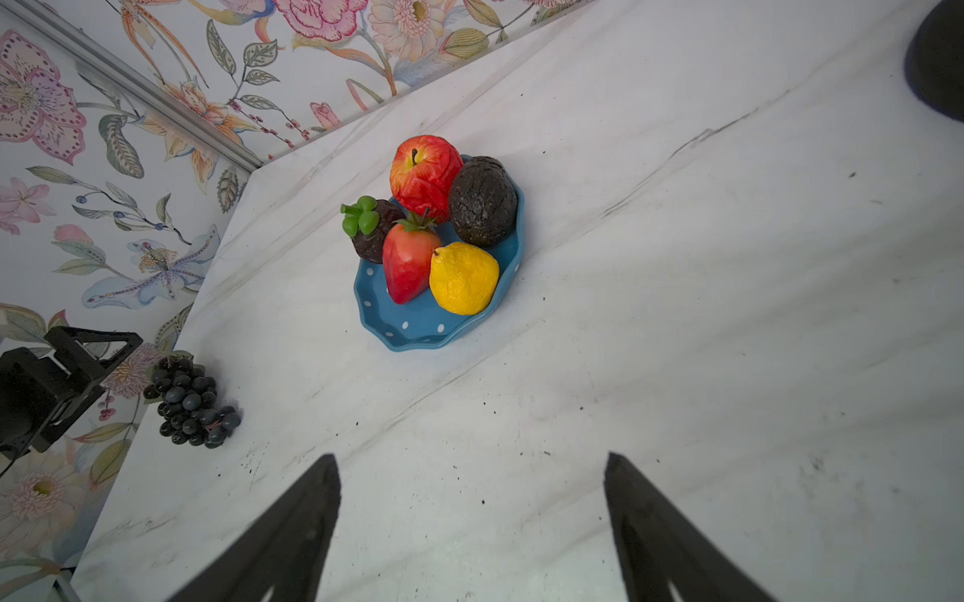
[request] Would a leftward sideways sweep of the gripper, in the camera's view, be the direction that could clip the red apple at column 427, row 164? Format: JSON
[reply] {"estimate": "yes"}
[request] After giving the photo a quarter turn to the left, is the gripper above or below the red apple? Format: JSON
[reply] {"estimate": "above"}
